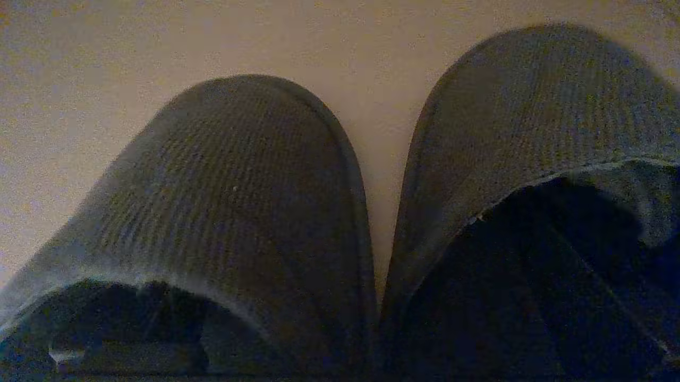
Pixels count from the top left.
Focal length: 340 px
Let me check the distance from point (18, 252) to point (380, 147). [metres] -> Close to 0.176 metres.
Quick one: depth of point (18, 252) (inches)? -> About 6.2 inches from the camera.
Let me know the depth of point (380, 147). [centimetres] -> Depth: 16.3 centimetres.
